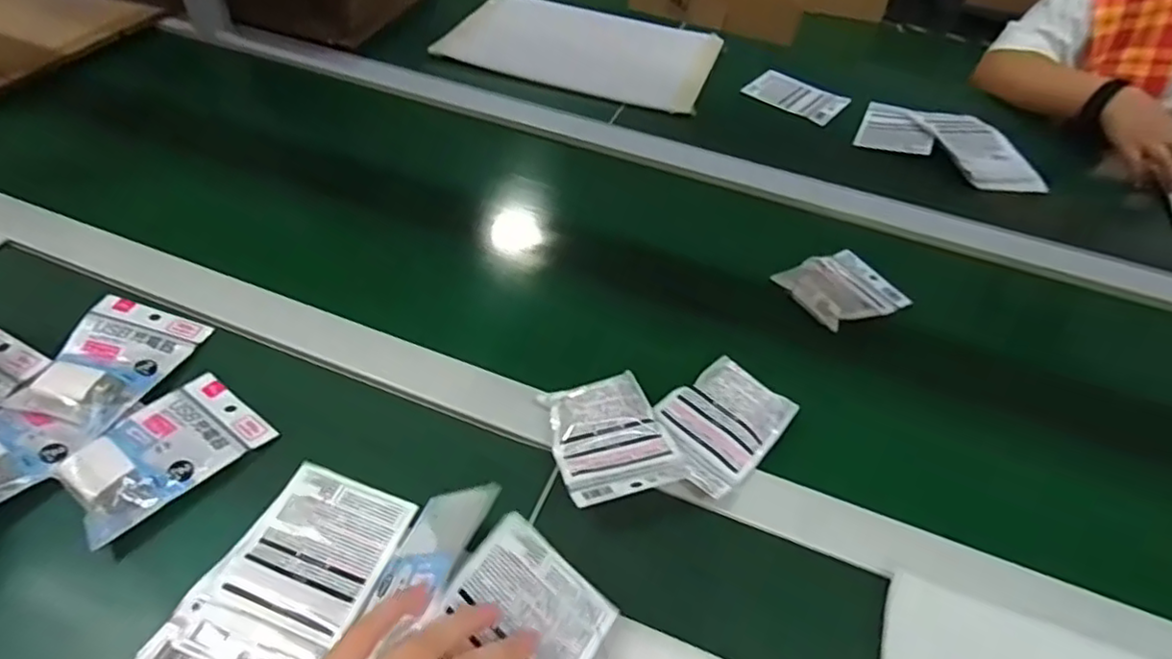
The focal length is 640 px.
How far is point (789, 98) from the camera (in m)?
0.969
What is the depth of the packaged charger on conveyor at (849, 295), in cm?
68.8
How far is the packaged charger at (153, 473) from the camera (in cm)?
49.5
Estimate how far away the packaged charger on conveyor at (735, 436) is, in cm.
55.0
